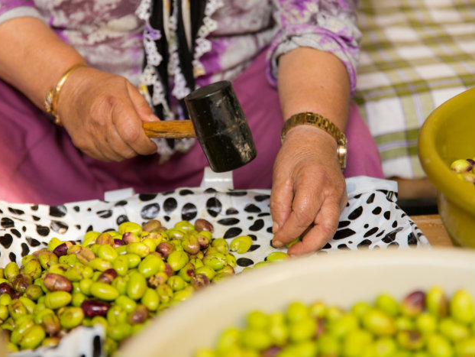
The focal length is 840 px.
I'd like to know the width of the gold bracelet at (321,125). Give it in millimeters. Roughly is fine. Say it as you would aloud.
sixty-eight millimetres
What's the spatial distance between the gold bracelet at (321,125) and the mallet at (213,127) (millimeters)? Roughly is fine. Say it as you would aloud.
two hundred four millimetres
